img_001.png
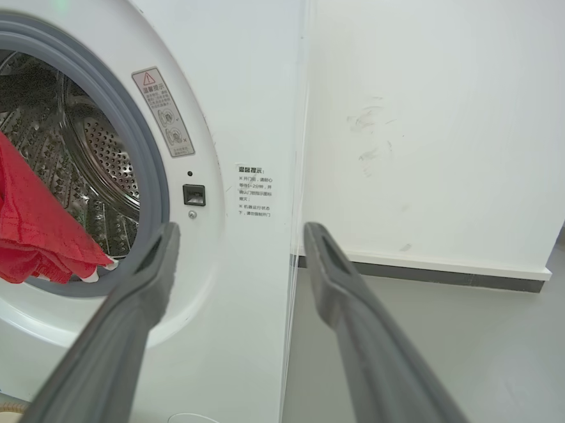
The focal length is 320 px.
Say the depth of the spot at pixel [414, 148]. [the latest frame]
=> 33.1 in.
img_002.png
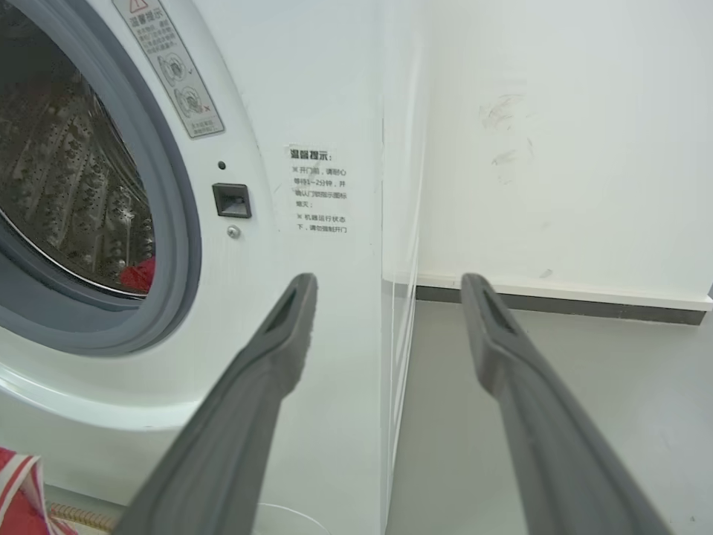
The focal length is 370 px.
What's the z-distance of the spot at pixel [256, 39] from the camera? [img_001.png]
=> 9.1 in.
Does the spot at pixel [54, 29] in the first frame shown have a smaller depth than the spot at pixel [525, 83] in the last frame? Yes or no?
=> Yes.
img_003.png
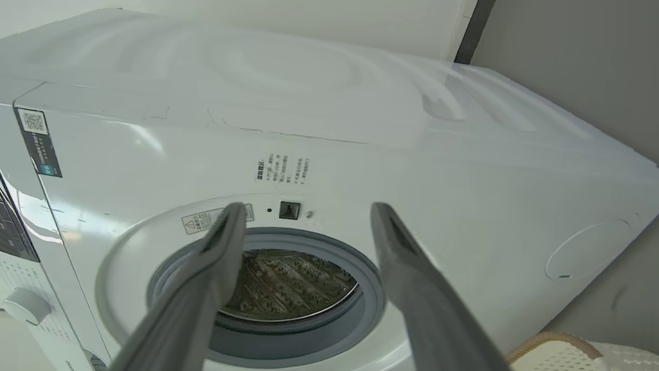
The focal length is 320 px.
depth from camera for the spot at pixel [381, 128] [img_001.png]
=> 32.7 in.
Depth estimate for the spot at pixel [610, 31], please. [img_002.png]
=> 22.7 in.
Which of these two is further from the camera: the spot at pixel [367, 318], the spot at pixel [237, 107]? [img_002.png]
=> The spot at pixel [367, 318].
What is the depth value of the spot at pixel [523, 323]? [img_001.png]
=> 33.8 in.
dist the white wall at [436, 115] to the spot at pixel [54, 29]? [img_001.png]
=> 31.1 in.
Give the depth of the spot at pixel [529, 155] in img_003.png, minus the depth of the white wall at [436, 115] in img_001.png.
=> -17.6 in.
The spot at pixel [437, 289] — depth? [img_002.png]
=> 36.3 in.
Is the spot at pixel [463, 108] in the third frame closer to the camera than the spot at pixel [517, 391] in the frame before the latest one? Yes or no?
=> No.
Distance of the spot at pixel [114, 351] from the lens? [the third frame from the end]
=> 2.4 in.
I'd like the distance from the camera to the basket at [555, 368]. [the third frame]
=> 17.8 in.
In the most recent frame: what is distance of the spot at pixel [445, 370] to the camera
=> 2.5 in.
